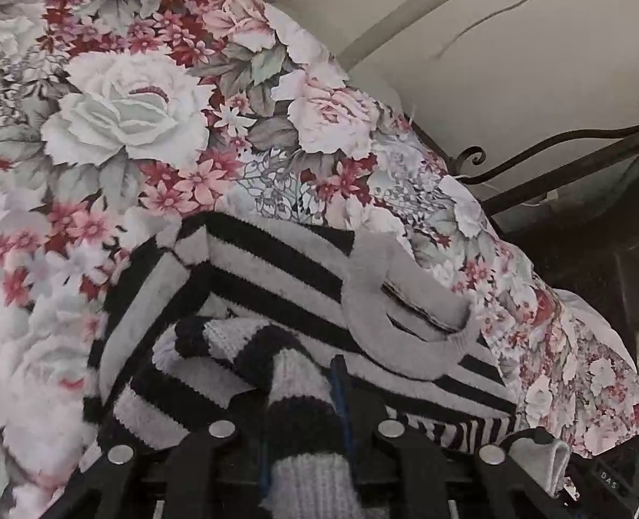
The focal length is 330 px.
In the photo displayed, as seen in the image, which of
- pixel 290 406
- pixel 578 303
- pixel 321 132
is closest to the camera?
pixel 290 406

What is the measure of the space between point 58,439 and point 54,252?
9.2cm

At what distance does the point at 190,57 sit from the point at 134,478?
22.2 centimetres

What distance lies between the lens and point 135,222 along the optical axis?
15.6 centimetres

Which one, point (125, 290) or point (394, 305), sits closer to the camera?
point (125, 290)

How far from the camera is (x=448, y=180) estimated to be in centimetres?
31.8

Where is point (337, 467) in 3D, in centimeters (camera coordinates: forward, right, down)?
(6.7, 0.5, 4.9)

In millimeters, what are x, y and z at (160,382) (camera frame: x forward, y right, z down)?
(105, -58, 44)

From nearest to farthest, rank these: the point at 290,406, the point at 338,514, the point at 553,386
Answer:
the point at 338,514, the point at 290,406, the point at 553,386

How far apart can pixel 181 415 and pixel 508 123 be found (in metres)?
0.767

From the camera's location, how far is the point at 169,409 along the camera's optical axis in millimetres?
105

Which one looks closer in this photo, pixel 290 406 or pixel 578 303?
pixel 290 406

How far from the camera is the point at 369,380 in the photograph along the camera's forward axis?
0.703 feet

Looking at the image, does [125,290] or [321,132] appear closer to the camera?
[125,290]

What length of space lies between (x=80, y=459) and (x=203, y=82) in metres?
0.225

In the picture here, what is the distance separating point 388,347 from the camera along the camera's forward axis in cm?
22.8

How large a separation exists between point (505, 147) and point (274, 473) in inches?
32.06

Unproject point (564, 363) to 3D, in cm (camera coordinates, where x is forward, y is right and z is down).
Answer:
(42.8, 42.4, 16.6)

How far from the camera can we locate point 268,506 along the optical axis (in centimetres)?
6.0

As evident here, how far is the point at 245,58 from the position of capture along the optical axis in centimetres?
19.9

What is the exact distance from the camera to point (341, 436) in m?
0.077

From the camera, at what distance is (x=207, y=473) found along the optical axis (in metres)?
0.059

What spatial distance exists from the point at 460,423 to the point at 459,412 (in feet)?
0.037
